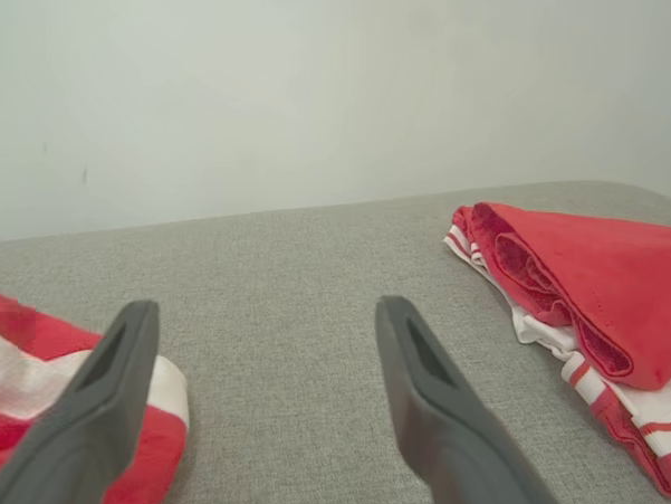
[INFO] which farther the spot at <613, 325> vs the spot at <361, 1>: the spot at <361, 1>
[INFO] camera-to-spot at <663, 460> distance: 7.8 inches
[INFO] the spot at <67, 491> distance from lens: 2.6 inches
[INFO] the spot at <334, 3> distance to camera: 19.5 inches
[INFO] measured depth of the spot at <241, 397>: 9.4 inches
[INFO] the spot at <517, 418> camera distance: 9.0 inches
